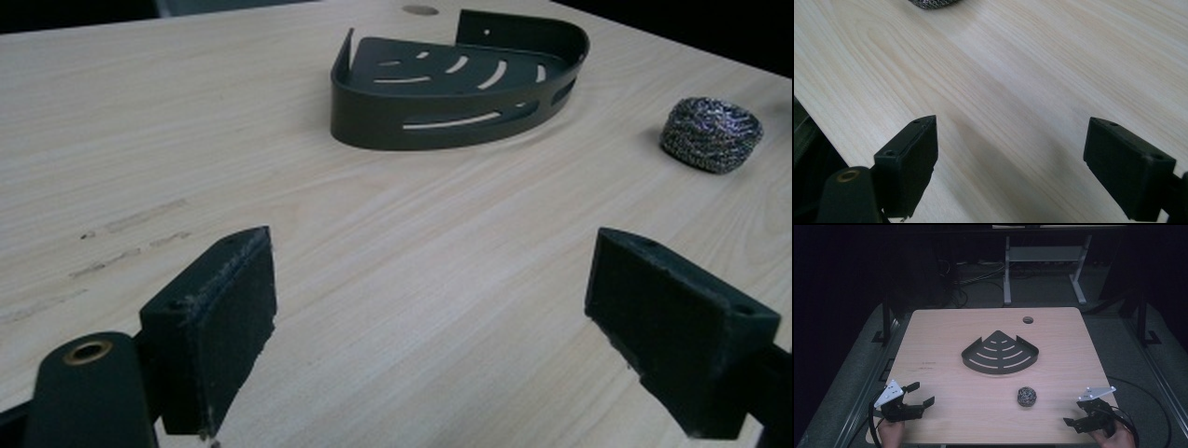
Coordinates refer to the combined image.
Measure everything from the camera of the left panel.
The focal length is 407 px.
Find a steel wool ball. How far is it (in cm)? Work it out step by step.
Location: (710, 131)
Endpoints: (695, 166), (726, 103)
Apparent span = √((726 - 695)² + (166 - 103)²) = 70 px
Actual span ≈ 4.8 cm
Depth = focal length · actual span / apparent span = 407 · 4.8 / 70 = 27.9 cm
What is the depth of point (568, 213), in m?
0.250
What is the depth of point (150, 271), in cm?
19.1
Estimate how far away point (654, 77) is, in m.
0.431
